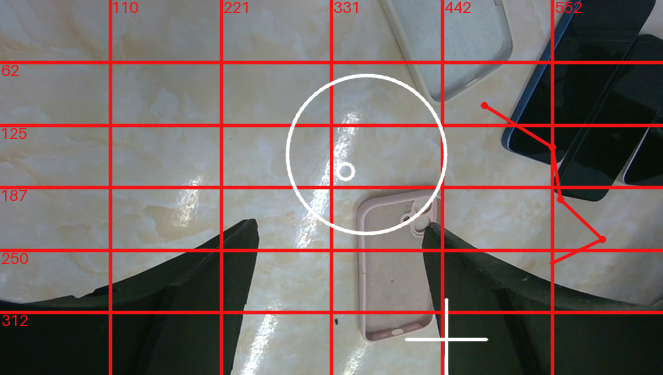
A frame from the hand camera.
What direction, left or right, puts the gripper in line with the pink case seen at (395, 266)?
Right.
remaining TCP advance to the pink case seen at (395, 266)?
0.062 metres.
